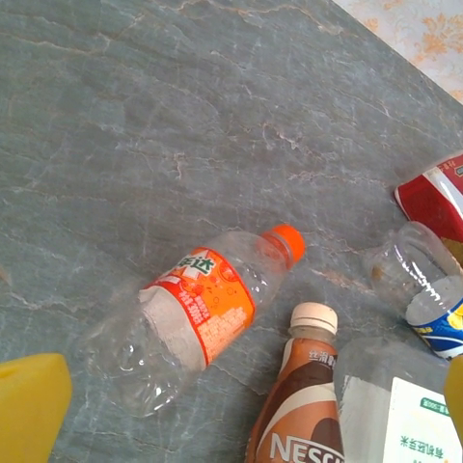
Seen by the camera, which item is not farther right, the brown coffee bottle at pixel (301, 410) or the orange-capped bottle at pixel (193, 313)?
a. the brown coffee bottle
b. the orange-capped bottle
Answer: b
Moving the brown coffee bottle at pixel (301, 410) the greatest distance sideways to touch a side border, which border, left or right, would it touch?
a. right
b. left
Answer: b
